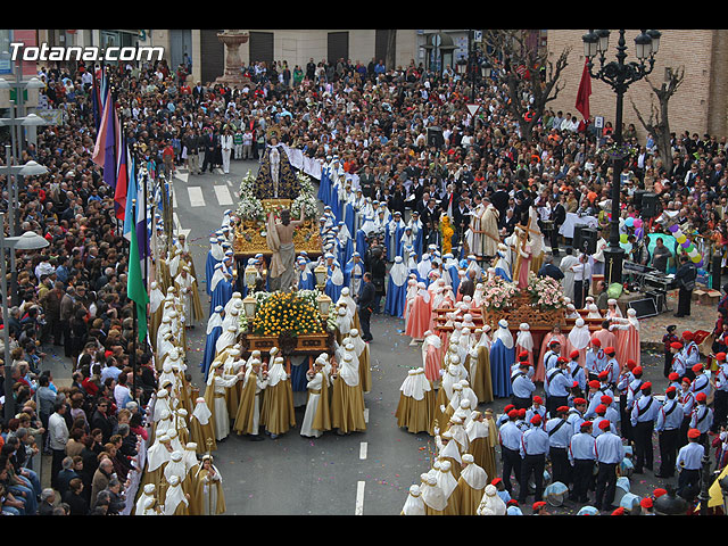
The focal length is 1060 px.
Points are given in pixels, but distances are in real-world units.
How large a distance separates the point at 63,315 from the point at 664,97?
21.5 m

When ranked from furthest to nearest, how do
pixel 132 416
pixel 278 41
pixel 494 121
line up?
pixel 278 41
pixel 494 121
pixel 132 416

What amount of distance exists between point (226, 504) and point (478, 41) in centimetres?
3296

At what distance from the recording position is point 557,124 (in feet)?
134

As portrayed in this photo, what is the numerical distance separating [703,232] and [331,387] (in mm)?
12693

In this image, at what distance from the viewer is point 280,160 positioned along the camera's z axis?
87.6 feet

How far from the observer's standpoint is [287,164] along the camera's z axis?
1053 inches

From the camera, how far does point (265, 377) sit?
17.3 m

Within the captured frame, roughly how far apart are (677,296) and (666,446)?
9402mm

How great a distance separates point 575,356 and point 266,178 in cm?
1141

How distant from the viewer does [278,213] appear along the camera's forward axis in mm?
24594

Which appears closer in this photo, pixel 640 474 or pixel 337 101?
pixel 640 474

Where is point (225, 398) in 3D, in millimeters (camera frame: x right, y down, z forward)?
(-2256, 2052, 17328)

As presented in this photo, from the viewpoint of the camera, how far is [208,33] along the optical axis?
5497 centimetres

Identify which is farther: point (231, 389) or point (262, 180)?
point (262, 180)

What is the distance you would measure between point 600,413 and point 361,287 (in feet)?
30.6

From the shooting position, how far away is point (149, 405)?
16.0 metres

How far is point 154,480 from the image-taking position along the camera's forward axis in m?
14.0

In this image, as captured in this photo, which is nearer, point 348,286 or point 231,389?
point 231,389

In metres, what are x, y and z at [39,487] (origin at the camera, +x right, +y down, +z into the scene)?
(-4.07, 2.69, 13.31)

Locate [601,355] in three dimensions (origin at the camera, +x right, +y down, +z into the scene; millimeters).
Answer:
(4040, 1405, 18078)

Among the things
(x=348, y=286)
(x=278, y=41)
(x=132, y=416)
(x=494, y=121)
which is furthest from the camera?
(x=278, y=41)

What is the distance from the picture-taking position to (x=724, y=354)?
1741cm
